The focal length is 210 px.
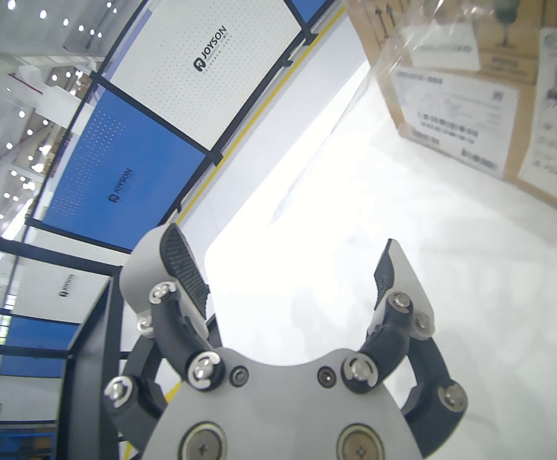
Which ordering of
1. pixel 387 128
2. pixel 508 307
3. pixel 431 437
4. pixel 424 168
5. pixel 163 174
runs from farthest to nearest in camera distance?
pixel 163 174, pixel 387 128, pixel 424 168, pixel 508 307, pixel 431 437

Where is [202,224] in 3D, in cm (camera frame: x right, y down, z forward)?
(-77.0, -4.9, 194.4)

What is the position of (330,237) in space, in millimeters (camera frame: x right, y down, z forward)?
(58, 10, 264)

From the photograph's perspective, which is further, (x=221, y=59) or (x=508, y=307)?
(x=221, y=59)

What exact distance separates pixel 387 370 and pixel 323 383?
20mm

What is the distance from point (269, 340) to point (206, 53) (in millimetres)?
2273

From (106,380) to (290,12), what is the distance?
2.662m

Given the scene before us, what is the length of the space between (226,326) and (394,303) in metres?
0.307

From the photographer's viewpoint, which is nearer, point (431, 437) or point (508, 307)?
point (431, 437)

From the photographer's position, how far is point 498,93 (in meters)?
0.108

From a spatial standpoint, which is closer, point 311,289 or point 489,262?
point 489,262

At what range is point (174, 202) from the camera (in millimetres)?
2297

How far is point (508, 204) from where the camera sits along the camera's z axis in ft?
0.528

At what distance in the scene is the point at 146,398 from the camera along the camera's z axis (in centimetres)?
6.1

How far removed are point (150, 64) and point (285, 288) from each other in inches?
86.24

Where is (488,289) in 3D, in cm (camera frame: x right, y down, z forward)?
(16.1, 4.7, 15.4)

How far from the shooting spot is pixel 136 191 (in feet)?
6.701

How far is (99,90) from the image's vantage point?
151.2 cm

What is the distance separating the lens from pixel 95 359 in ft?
1.151

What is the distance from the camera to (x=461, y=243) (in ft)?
0.576

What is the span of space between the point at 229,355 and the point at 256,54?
2448 millimetres

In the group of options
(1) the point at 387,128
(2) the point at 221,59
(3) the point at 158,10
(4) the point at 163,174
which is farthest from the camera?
(4) the point at 163,174

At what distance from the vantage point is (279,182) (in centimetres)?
36.3
